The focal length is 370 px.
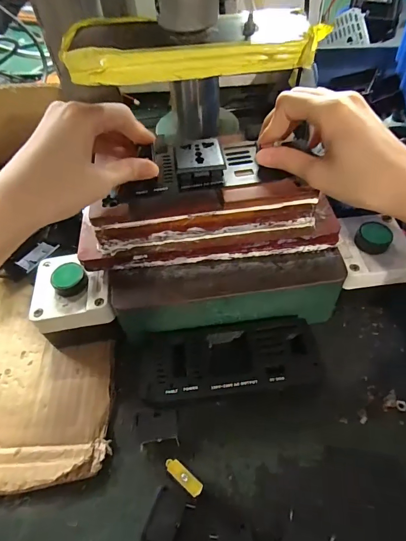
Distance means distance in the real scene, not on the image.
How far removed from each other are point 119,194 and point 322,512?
0.28 metres

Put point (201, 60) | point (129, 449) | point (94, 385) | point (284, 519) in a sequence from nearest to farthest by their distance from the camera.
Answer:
point (201, 60) < point (284, 519) < point (129, 449) < point (94, 385)

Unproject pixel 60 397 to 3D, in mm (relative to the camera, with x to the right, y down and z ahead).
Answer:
(-121, 108, 310)

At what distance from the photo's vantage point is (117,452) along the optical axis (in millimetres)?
287

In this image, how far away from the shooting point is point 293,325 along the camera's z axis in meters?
0.32

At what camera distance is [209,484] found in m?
0.27

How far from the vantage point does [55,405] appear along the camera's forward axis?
30.6 cm

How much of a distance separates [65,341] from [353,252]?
0.885ft

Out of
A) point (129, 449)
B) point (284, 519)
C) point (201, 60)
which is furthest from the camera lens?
point (129, 449)

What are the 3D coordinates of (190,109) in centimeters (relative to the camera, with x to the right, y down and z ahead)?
(-1.4, -18.0, 40.9)

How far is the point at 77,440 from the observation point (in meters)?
0.29

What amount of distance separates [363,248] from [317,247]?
48 mm

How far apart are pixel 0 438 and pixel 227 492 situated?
0.601 ft

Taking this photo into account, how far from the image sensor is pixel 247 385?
0.29m

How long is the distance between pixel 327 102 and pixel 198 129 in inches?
8.14

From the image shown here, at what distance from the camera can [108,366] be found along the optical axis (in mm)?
325

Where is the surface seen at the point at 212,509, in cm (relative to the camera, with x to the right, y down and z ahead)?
(0.7, 16.6, 25.5)

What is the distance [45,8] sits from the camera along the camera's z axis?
0.30 meters

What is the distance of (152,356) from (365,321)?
0.20 metres

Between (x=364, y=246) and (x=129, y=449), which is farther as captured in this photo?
(x=364, y=246)

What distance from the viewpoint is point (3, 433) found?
0.29 meters

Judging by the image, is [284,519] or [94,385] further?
[94,385]

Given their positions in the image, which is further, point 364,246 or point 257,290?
point 364,246
